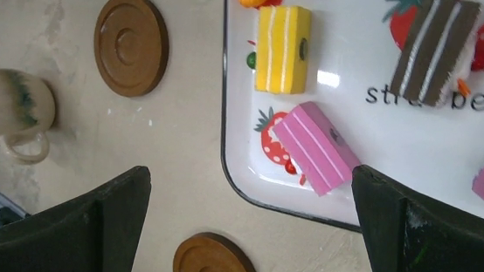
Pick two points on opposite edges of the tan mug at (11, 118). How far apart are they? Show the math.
True size ~ 11.3 cm
Edge pixels: (11, 70), (11, 158)
Size in pixels = 158 - 70 = 88 px
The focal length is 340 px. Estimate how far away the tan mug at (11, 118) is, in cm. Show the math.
Depth = focal length * true size / size in pixels = 340 * 11.3 / 88 = 43.7 cm
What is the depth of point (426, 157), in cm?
24.2
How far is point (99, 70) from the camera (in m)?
0.398
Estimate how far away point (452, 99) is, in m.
0.228
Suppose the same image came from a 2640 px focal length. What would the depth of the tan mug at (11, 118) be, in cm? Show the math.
Depth = focal length * true size / size in pixels = 2640 * 11.3 / 88 = 339.0 cm
